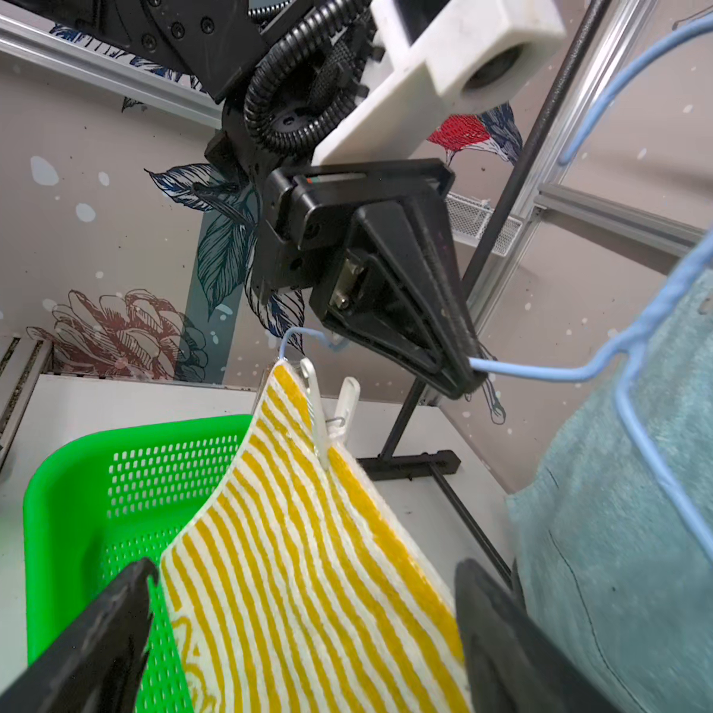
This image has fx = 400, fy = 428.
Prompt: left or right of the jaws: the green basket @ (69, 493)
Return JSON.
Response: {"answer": "left"}

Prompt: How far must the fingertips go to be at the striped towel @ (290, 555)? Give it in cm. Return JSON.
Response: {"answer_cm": 17.1}

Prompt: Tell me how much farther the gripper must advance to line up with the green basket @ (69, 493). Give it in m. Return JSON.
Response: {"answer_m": 0.194}

